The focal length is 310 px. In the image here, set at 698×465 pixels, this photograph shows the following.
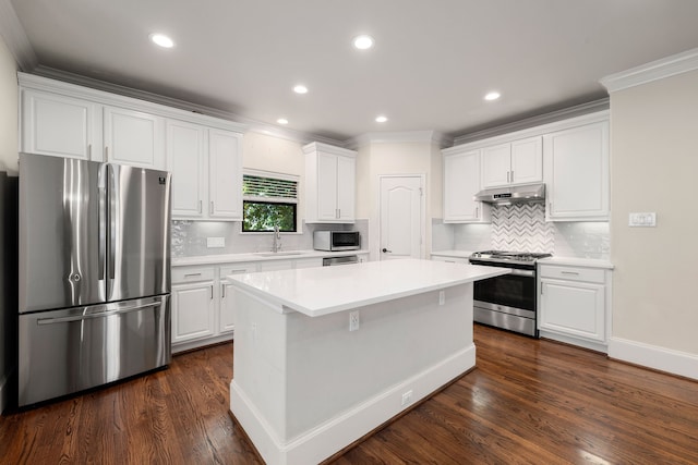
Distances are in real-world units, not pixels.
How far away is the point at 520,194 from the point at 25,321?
15.6 feet

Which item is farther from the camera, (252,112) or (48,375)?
(252,112)

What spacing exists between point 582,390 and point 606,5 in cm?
273

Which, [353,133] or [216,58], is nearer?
[216,58]

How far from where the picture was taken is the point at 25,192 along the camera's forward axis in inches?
83.3

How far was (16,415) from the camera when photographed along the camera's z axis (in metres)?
2.07

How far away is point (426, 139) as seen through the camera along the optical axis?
183 inches

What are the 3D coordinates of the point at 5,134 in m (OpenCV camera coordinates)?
(-2.50, -0.72, 2.27)

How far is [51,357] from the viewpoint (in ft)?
7.24

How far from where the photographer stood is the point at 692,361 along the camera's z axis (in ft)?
8.50

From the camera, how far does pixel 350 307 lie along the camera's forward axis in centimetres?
141

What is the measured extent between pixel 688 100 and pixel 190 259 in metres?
4.83

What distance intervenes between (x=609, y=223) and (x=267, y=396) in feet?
12.0

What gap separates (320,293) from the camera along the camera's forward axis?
1570 mm

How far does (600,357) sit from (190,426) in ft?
11.8

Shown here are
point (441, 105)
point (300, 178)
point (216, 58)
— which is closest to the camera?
point (216, 58)

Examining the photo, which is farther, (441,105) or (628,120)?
(441,105)

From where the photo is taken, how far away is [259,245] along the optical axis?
4.26 metres

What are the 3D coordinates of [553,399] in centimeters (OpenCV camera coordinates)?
(150, 122, 228)

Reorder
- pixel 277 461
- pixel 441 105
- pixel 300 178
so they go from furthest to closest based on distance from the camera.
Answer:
pixel 300 178 → pixel 441 105 → pixel 277 461

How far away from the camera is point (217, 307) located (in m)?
3.28

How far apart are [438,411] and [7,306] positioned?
3.13 m

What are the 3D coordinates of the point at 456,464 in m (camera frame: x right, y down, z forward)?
(0.57, 1.23, 1.65)
